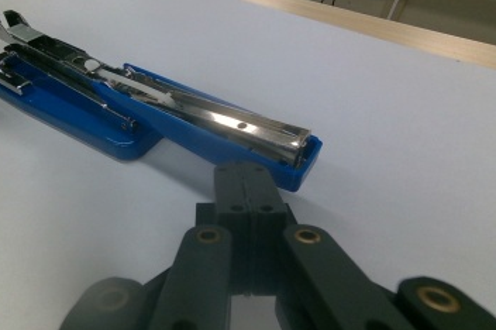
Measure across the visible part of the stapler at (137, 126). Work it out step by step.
True size ≈ 4.8 cm
Edges: (123, 161), (158, 75)
Size in pixels = √((158 - 123)² + (161 - 75)²) = 93 px
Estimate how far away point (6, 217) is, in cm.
14.0
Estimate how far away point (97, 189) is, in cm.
15.1
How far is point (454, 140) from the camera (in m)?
0.18
